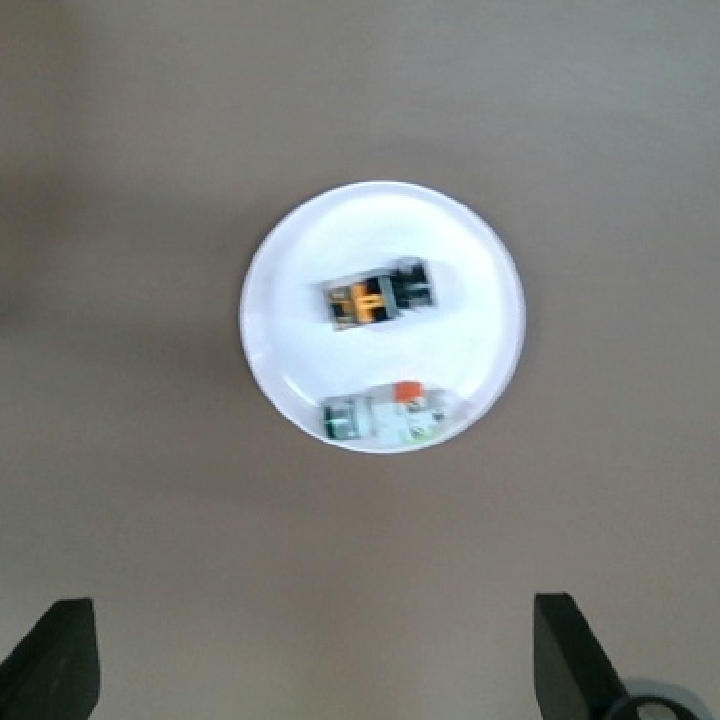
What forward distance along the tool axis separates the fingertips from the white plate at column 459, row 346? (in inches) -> about 13.5 in
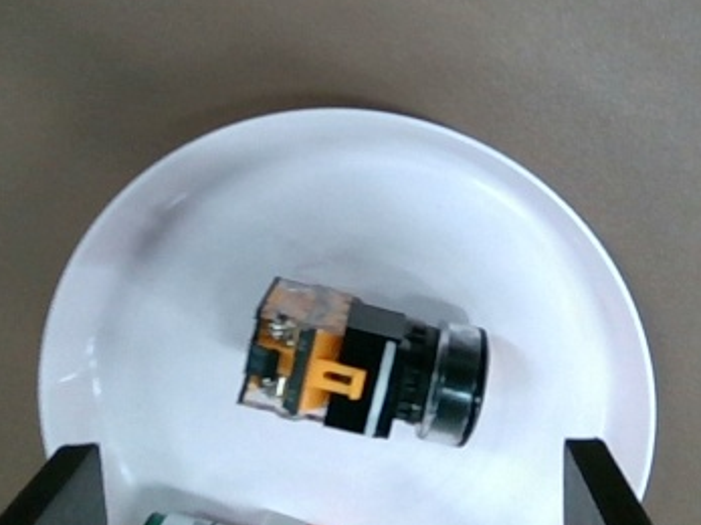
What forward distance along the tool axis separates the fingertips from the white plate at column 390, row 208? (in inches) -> about 3.0 in
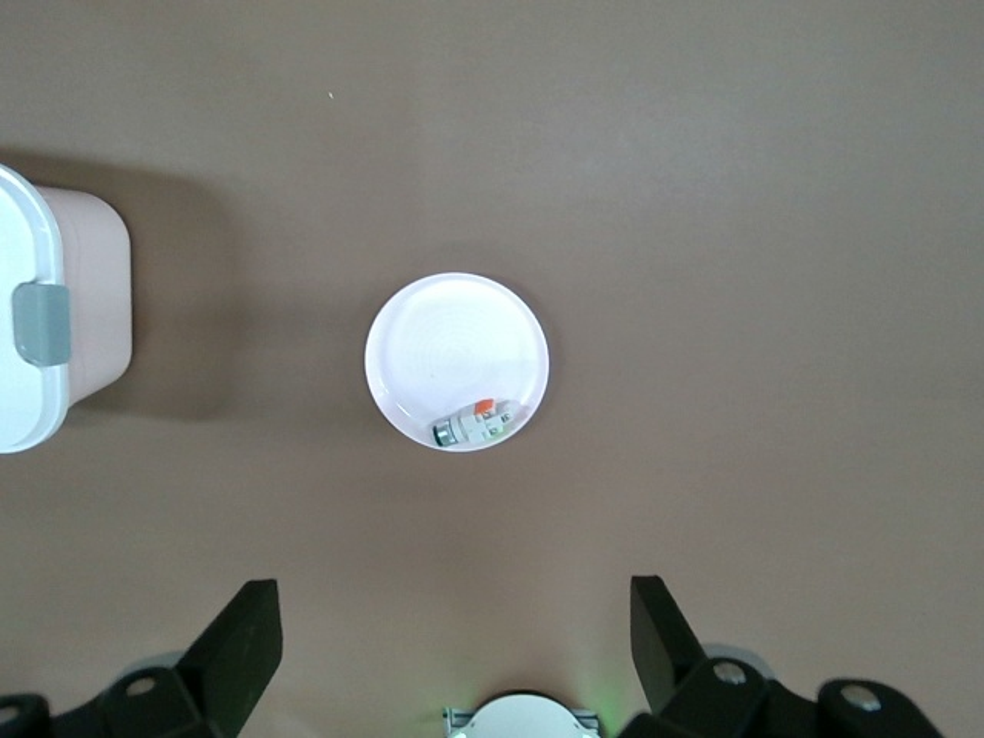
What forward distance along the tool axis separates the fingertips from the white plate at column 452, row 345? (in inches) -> about 17.6 in
